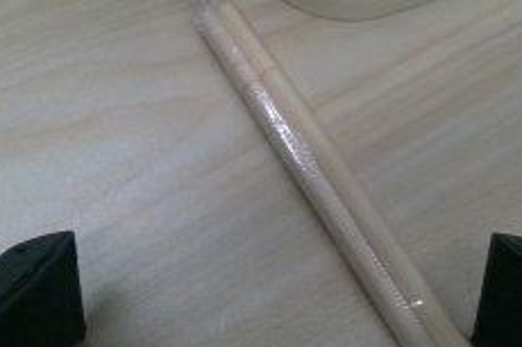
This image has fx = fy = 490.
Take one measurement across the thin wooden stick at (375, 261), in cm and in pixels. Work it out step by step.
Actual span: about 1.1 cm
Edges: (359, 273), (400, 245)
Apparent span = sqrt((400 - 359)^2 + (273 - 245)^2) = 50 px
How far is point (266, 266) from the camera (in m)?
0.109
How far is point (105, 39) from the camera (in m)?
0.132
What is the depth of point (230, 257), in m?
0.110
